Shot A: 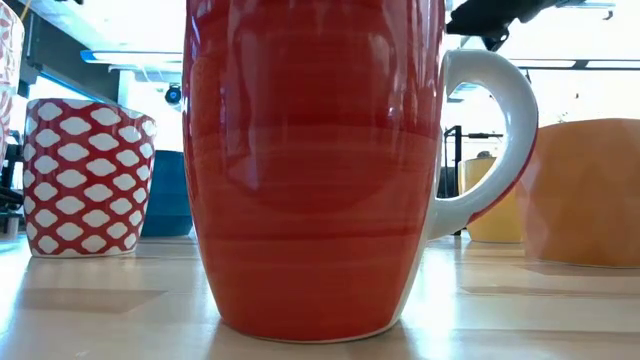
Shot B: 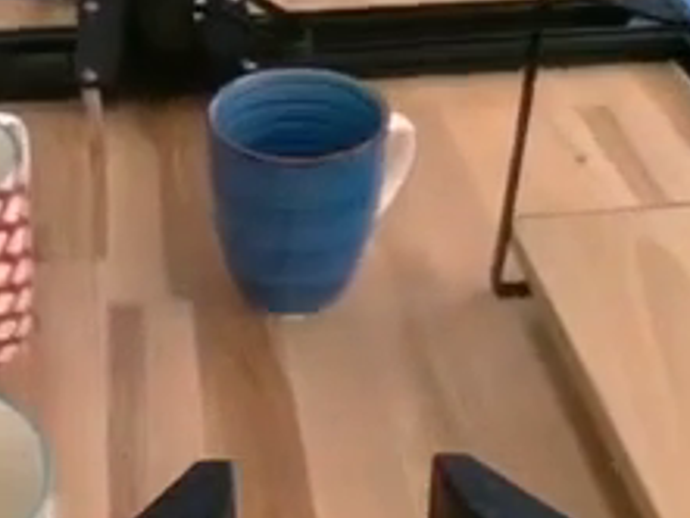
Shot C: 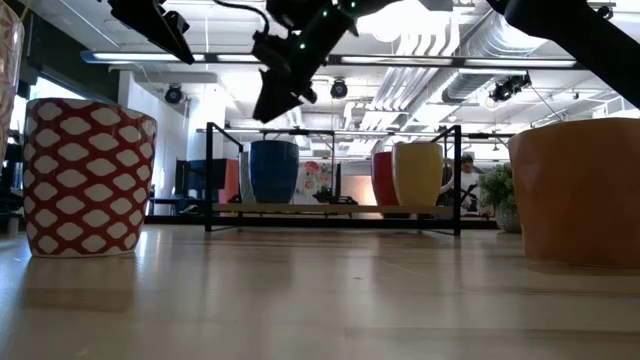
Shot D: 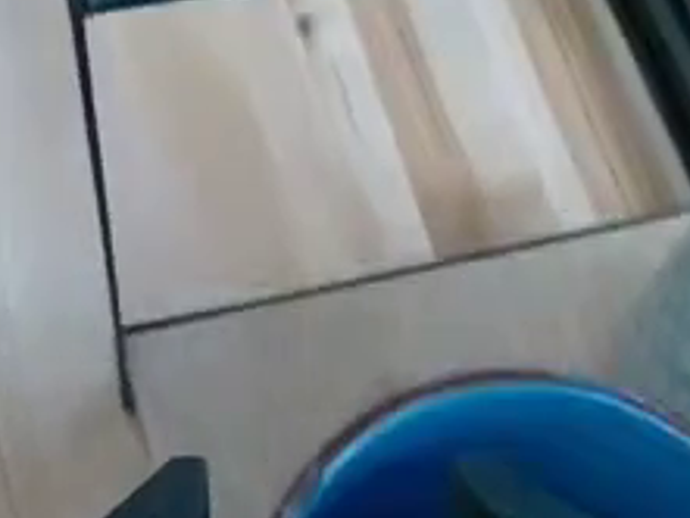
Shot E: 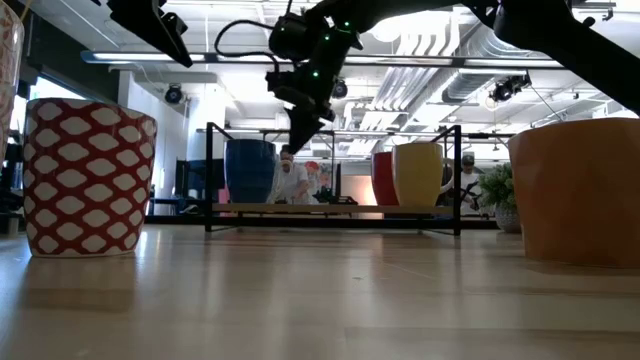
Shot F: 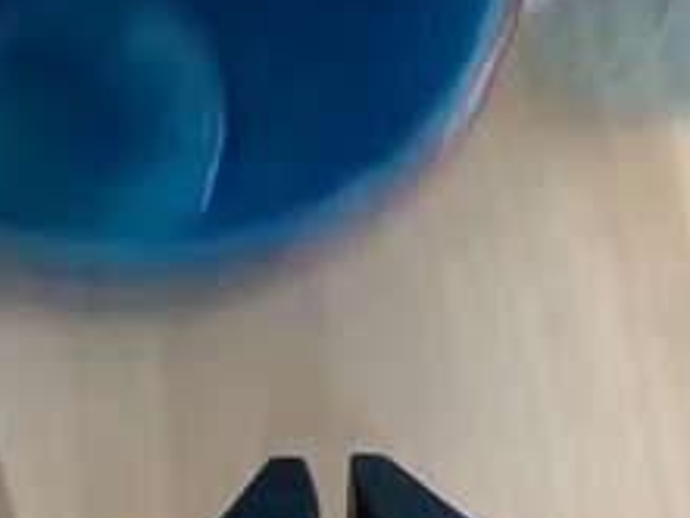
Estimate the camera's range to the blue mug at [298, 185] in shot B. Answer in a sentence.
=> The z-distance from the camera to the blue mug at [298, 185] in shot B is 459 mm.
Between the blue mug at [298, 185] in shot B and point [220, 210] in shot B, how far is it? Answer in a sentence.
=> The estimated distance from the blue mug at [298, 185] in shot B to point [220, 210] in shot B is 54 mm.
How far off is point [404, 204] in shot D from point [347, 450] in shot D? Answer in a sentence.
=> The actual distance between point [347, 450] in shot D and point [404, 204] in shot D is close to 195 mm.
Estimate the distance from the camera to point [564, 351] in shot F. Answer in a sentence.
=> The scene depth at point [564, 351] in shot F is 216 mm.
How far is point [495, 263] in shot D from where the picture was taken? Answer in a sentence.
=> The image puts point [495, 263] in shot D at a depth of 281 mm.
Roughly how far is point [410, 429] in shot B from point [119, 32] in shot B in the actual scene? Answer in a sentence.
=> As the crow flies, point [410, 429] in shot B to point [119, 32] in shot B is 355 mm.
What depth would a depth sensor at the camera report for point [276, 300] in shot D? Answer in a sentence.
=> Looking through the camera, point [276, 300] in shot D is about 266 mm away.
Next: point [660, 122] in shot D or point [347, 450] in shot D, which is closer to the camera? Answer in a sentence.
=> In the depth comparison of point [660, 122] in shot D and point [347, 450] in shot D, the closer one is point [347, 450] in shot D.
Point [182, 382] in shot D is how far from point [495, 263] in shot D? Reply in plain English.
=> Straight-line distance, point [495, 263] in shot D to point [182, 382] in shot D: 91 mm.
